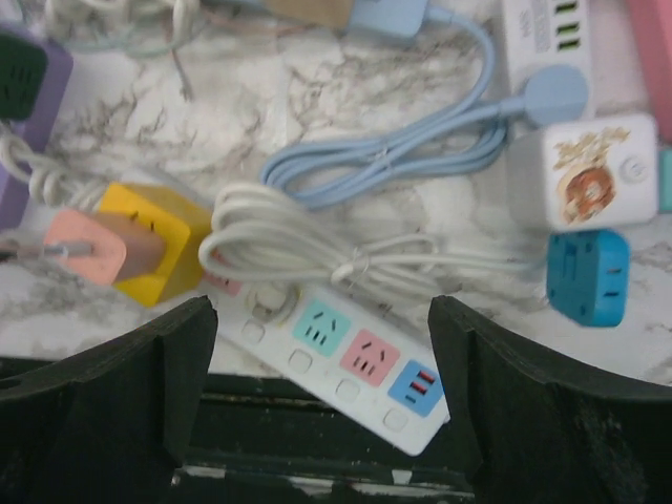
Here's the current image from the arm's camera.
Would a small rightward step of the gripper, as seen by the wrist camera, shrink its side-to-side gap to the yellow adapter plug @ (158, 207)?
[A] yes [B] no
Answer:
B
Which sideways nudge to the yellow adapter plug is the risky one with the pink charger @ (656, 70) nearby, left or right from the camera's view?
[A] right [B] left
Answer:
A
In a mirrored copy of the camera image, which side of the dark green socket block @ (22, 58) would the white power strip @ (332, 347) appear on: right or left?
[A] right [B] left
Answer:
B
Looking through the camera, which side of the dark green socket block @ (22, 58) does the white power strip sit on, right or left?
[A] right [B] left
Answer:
A
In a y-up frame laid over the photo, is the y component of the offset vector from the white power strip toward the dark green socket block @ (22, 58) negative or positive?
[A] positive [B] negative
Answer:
A
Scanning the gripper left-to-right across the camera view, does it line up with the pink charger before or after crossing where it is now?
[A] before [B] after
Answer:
B
